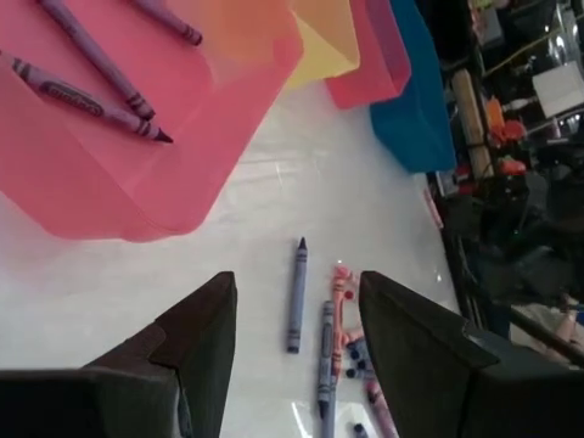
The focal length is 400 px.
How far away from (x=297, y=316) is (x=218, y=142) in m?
0.157

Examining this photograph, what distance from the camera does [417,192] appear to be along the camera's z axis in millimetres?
762

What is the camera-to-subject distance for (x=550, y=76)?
134.14 inches

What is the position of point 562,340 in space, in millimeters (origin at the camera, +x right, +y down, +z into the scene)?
(474, 213, 722)

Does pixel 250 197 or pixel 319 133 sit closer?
pixel 250 197

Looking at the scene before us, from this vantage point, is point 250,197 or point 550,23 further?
point 550,23

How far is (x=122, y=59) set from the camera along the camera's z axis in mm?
208

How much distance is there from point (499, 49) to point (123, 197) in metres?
4.245

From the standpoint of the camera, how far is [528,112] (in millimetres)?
3518

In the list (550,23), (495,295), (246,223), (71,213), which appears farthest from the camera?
(550,23)

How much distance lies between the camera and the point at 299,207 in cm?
35.2

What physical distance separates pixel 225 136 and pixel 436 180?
699 millimetres

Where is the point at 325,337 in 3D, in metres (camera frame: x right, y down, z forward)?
(0.027, 0.099, 0.329)

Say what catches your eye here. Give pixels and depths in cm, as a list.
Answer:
- dark blue crayon [296, 296]: 30.3 cm

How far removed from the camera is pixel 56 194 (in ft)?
0.425

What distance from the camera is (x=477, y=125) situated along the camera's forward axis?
2.470 m

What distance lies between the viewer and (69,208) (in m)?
0.134
